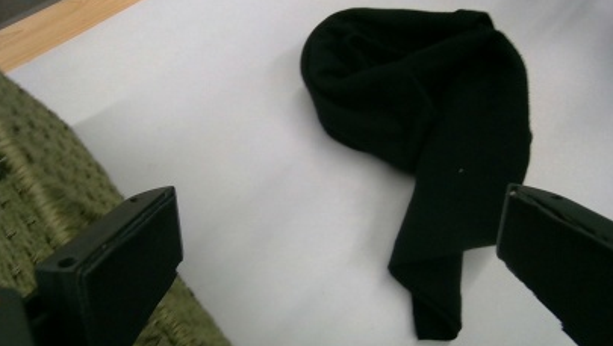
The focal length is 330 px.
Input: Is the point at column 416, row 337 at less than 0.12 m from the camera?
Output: No.
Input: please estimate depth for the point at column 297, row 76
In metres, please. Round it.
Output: 0.32
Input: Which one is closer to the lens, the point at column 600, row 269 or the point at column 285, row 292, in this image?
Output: point at column 600, row 269
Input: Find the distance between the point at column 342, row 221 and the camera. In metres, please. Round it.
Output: 0.25
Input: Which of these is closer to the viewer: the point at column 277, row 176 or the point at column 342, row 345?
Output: point at column 342, row 345
